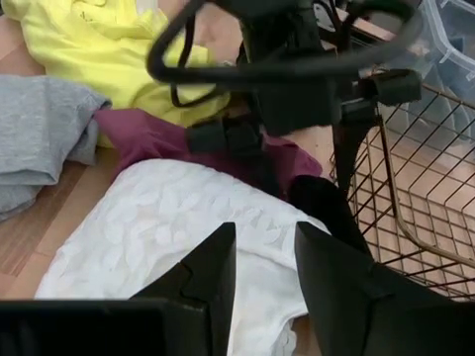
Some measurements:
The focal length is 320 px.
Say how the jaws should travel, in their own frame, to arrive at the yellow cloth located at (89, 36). Left 16.0 cm, up 8.0 cm and forward 26.1 cm
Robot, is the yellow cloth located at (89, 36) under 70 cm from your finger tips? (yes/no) Yes
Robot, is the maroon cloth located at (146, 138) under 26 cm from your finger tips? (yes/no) Yes
